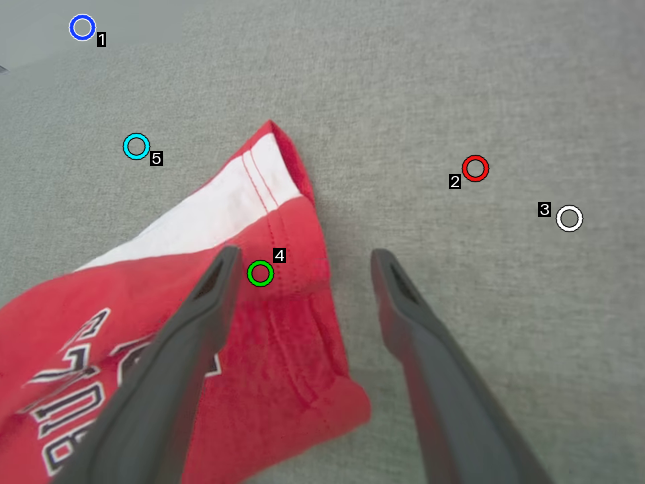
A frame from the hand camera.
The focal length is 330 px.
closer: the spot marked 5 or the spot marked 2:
The spot marked 2.
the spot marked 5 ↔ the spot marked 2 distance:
0.20 metres.
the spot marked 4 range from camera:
0.12 metres.
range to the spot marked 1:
0.60 metres.
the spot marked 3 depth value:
0.12 metres.
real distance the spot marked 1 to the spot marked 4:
0.78 metres.
